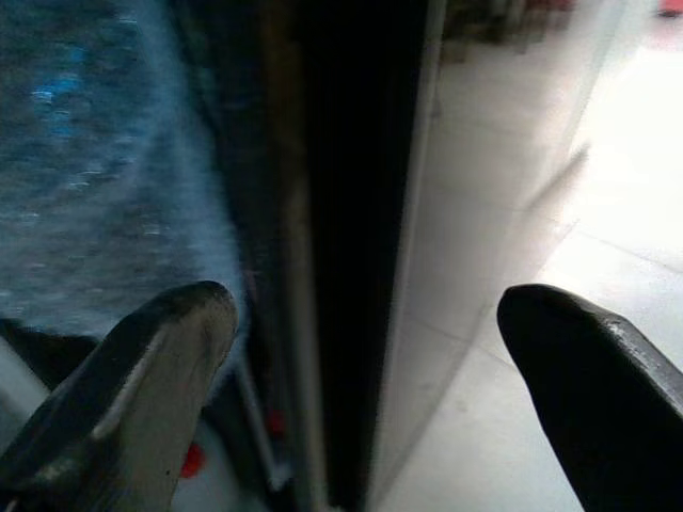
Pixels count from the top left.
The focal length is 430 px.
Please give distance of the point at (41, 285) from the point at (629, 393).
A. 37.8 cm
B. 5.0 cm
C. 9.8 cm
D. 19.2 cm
D.
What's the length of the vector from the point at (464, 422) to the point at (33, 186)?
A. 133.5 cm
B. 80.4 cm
B.
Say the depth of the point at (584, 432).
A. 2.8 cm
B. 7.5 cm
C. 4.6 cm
B.
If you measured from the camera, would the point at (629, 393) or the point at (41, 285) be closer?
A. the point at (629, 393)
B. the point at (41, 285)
A.
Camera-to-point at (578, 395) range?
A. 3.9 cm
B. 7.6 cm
B.
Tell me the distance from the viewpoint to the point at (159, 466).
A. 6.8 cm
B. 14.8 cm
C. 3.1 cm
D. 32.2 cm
A.
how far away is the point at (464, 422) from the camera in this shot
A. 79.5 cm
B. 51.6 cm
A.
